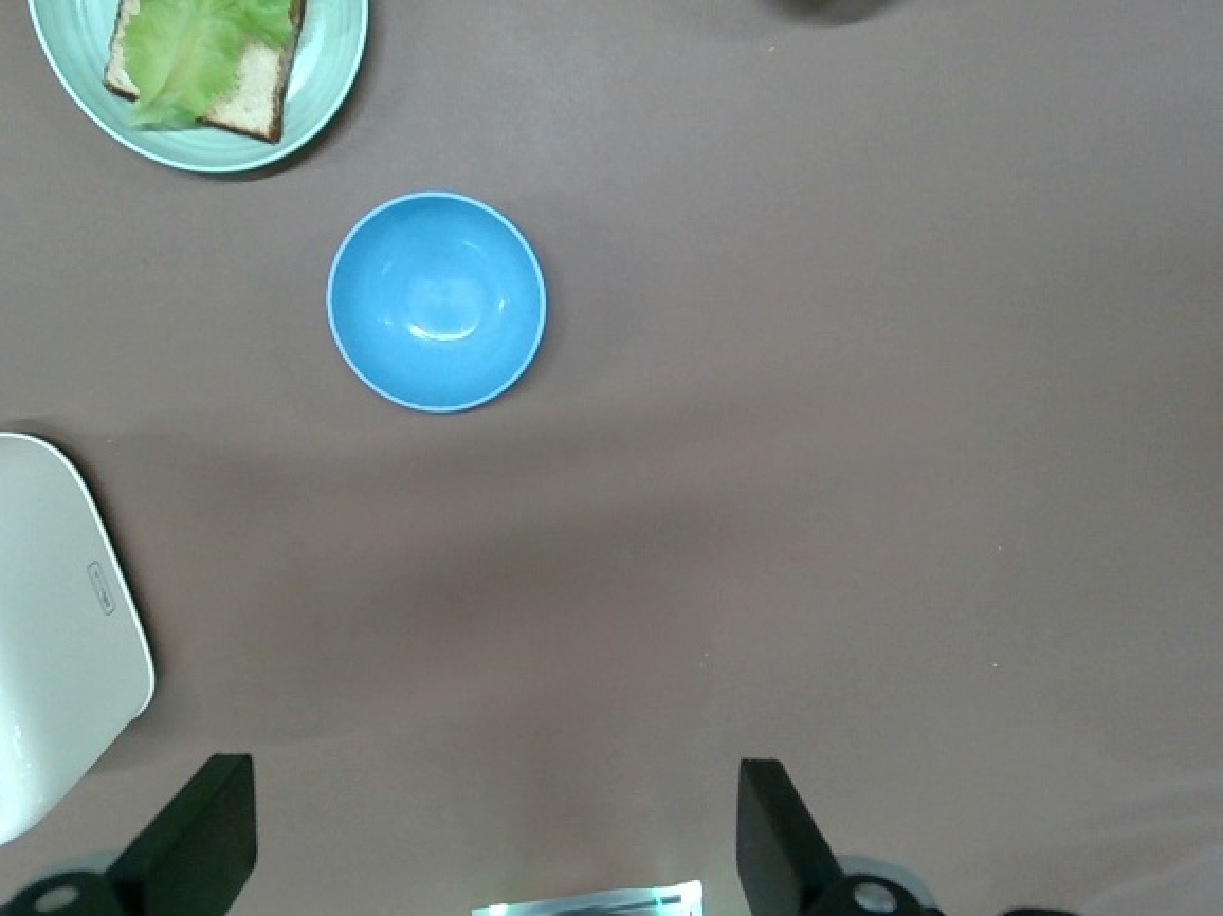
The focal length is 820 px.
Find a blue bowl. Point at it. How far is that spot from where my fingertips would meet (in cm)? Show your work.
Where the fingertips would meet: pixel (501, 776), depth ≈ 16.4 cm
Blue bowl: pixel (434, 282), depth ≈ 54.5 cm
Forward = object depth - fingertip depth = 54.5 - 16.4 = 38.1 cm
Right of the fingertips ≈ -6.8 cm
Down from the fingertips ≈ -18.5 cm
Distance = √(forward² + right² + down²) = √(38.1² + (-6.8)² + (-18.5)²) = 42.9 cm
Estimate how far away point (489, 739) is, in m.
0.650
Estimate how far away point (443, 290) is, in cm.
54.7
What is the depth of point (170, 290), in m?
0.552
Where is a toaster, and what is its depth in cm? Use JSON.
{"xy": [11, 669], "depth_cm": 46.7}
